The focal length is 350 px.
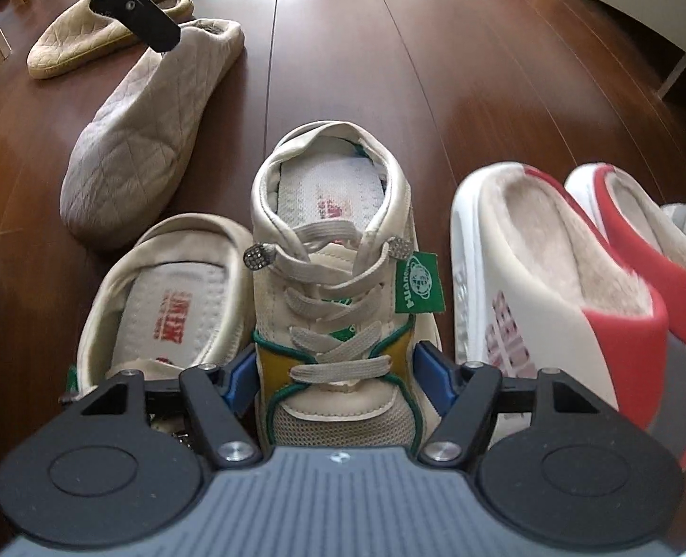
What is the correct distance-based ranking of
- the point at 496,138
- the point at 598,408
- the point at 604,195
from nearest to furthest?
the point at 598,408, the point at 604,195, the point at 496,138

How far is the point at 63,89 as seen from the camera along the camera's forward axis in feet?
0.915

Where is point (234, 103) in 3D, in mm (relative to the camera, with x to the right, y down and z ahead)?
(-93, -150, 267)

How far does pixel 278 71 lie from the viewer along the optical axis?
283 millimetres

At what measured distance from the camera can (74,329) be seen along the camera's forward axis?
195 millimetres

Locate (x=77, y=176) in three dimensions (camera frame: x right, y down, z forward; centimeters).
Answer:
(-17.1, -6.5, 17.3)

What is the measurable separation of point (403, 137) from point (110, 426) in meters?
0.268

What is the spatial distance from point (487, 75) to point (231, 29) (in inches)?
10.48

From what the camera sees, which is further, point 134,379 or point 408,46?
point 408,46

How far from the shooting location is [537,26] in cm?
37.1

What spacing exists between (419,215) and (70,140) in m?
0.336

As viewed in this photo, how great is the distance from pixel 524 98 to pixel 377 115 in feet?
0.572

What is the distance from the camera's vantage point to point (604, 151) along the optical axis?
286mm

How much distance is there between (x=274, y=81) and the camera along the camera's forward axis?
278mm

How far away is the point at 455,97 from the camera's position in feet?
0.938

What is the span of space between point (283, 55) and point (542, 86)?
0.289m

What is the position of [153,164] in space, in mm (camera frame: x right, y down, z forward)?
(-115, -68, 182)

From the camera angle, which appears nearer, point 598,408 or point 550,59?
point 598,408

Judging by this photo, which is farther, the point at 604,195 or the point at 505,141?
the point at 505,141

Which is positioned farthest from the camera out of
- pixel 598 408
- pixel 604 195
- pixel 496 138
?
pixel 496 138

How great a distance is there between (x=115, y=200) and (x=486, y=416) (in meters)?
0.213

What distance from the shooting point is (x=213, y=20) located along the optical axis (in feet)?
0.880

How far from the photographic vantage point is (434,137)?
0.869 ft
